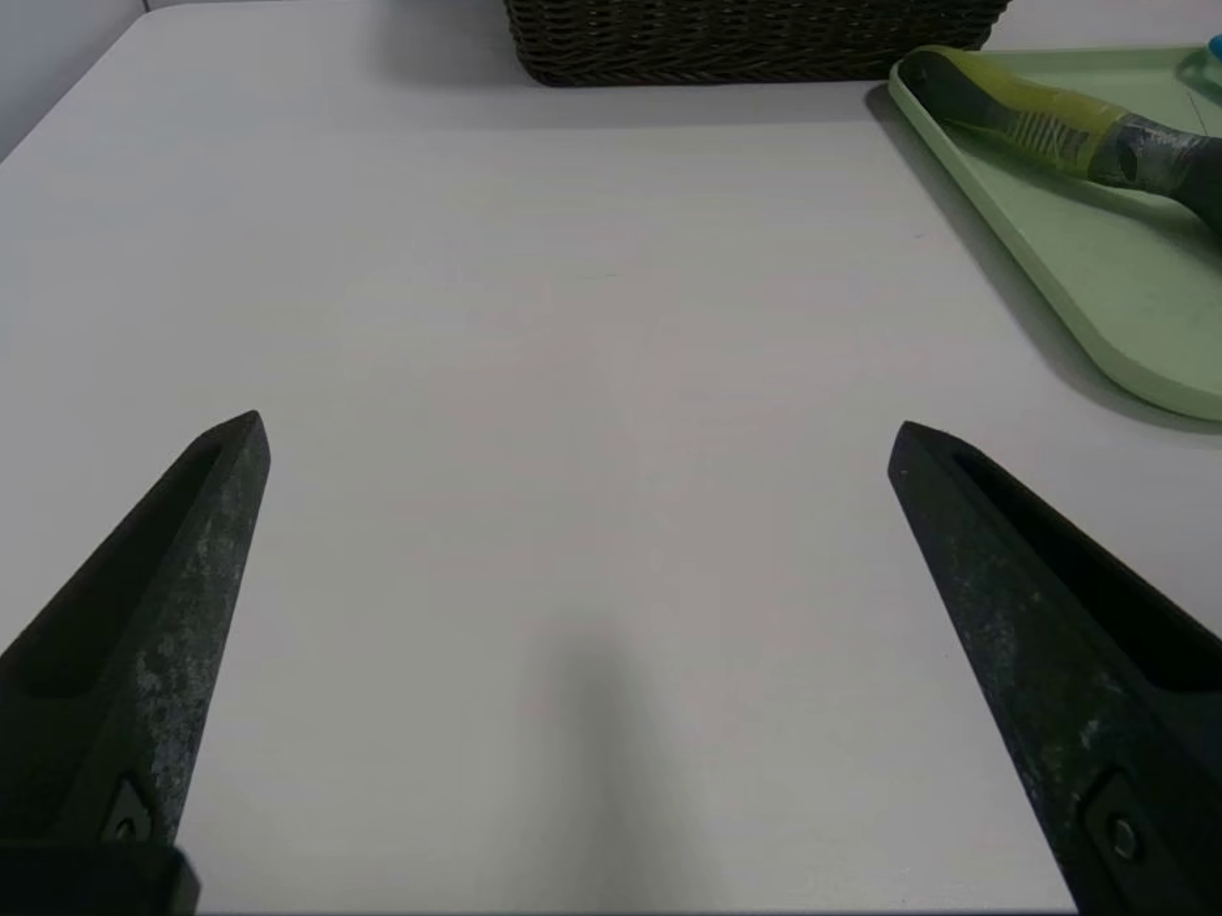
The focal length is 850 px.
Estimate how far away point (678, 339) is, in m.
0.281
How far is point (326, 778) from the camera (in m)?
0.178
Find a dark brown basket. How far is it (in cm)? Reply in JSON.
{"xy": [601, 37], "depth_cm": 40.8}
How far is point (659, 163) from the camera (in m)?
0.372
